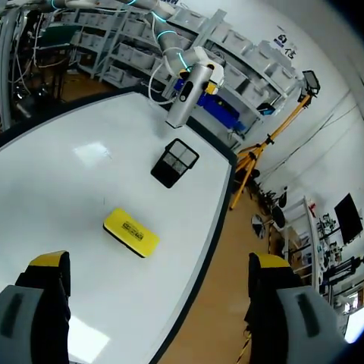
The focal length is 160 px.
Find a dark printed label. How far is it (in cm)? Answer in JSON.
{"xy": [132, 226], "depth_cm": 30.0}
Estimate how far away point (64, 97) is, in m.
1.594
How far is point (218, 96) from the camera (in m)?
1.851
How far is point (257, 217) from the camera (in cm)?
193.3
